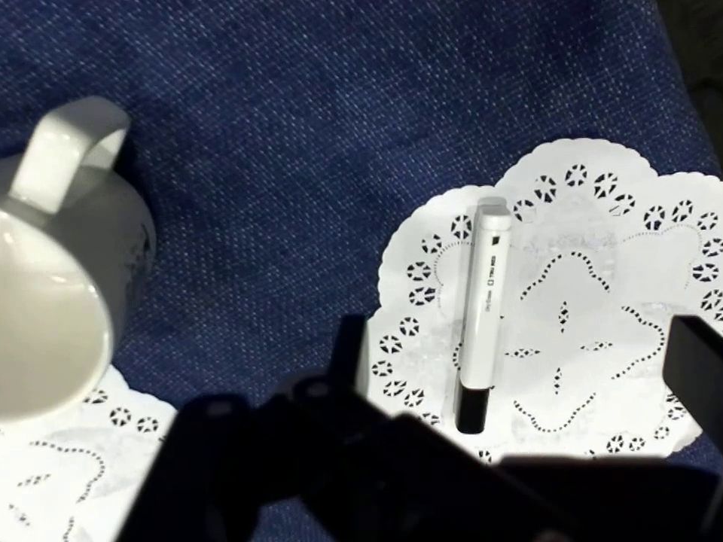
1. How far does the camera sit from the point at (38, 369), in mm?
234 mm
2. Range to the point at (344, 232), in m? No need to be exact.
0.28 m
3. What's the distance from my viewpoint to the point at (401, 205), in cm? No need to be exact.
27 cm
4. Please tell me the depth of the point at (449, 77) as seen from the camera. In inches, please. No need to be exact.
10 in
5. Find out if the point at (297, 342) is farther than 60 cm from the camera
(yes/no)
No
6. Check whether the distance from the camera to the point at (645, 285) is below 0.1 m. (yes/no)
No
